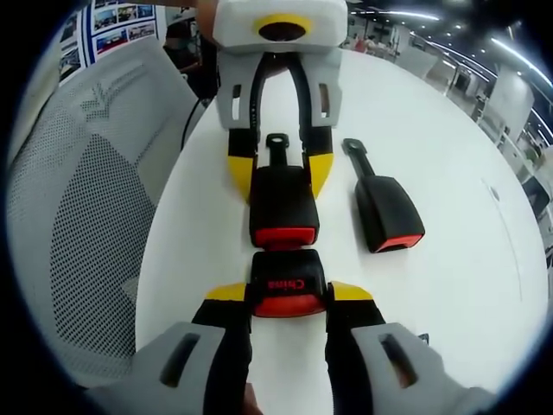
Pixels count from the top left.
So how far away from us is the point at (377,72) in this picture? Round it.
0.46 meters
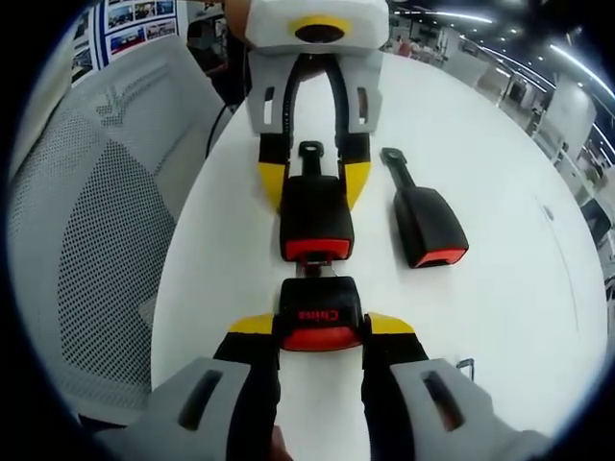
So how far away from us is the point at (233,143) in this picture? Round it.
0.25 meters
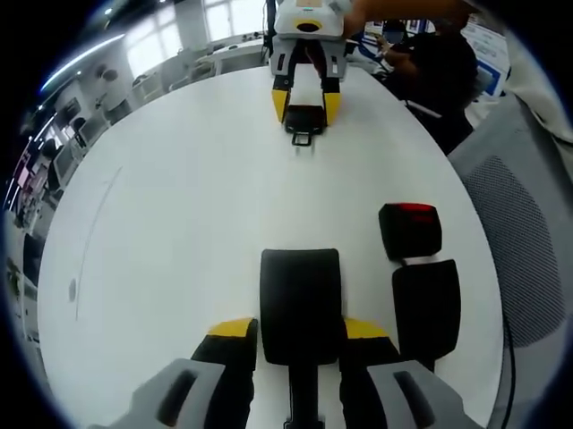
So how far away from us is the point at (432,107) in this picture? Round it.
0.49 meters
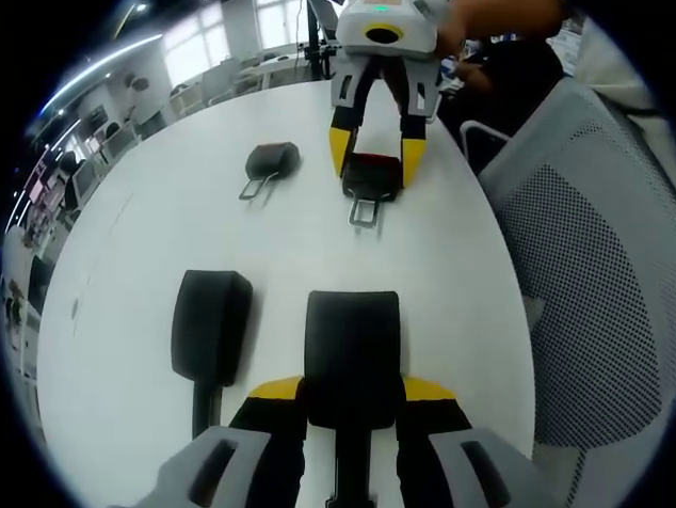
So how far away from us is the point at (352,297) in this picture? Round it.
0.12 meters
